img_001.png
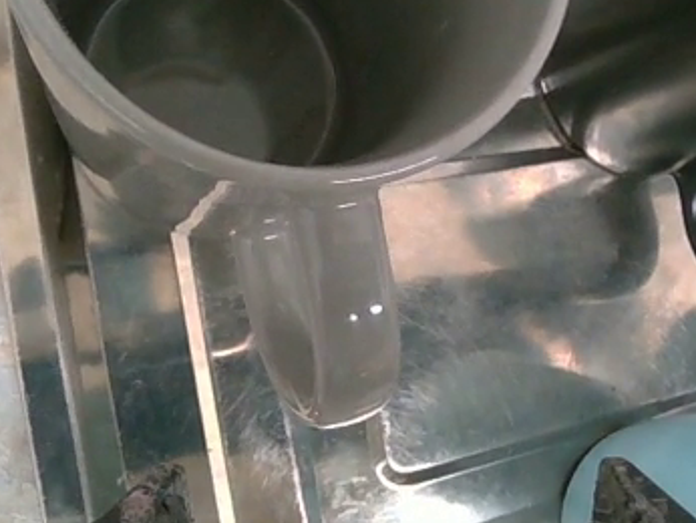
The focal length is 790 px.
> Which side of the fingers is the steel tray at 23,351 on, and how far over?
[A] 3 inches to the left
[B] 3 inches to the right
[A] 3 inches to the left
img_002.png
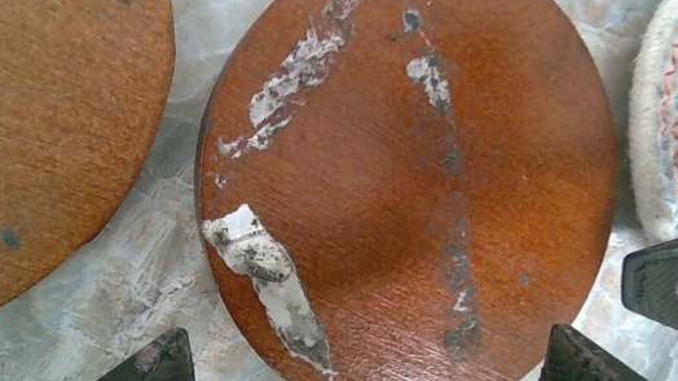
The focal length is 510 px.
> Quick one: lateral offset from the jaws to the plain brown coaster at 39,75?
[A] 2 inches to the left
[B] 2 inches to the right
[A] 2 inches to the left
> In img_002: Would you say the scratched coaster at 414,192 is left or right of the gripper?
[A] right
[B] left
[A] right
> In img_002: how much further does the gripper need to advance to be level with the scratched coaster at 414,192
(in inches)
1 inch.
